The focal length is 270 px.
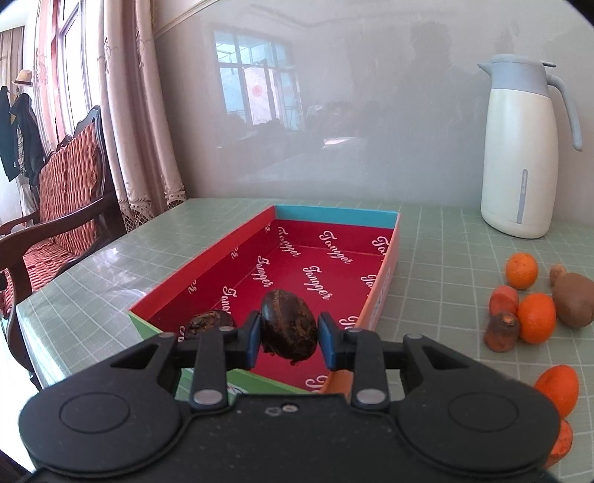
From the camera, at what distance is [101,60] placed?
487 mm

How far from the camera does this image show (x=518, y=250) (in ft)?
0.89

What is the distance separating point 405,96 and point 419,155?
10.7 cm

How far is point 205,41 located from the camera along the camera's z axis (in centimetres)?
50.8

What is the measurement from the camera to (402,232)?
1.180ft

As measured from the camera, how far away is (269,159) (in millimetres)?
583

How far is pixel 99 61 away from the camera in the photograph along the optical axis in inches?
19.20

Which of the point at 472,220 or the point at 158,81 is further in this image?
the point at 158,81

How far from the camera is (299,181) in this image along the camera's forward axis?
1.874ft

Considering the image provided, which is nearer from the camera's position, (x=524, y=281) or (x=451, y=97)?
(x=524, y=281)

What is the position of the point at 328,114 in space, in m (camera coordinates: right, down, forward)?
(0.071, -0.260, 0.475)

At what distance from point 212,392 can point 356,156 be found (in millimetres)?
501

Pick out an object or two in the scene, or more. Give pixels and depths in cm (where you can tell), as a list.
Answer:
- white thermos jug [520, 149]
- dark brown wrinkled fruit [289, 329]
- shallow red box [334, 260]: 31.8 cm
- small brown fruit [501, 331]: 15.6 cm
- kiwi [574, 305]

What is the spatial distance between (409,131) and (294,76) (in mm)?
247

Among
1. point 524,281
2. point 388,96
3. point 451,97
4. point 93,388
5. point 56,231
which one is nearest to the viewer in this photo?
point 93,388

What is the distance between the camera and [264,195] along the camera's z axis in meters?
0.63

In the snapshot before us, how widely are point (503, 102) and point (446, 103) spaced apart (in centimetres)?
12.9

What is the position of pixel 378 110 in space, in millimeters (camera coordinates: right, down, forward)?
(155, -250, 428)
